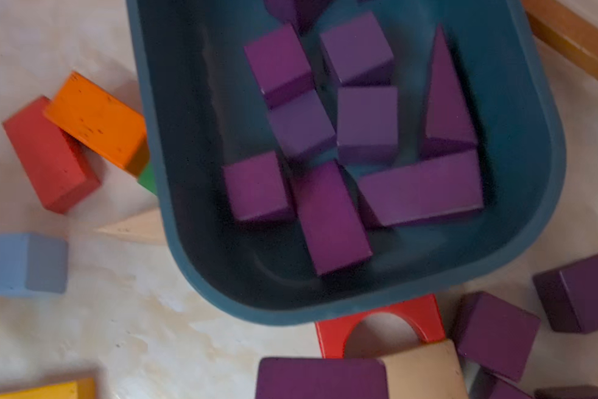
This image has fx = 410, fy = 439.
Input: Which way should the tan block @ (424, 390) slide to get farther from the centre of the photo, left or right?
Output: right
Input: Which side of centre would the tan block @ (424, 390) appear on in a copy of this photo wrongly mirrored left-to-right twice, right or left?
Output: right
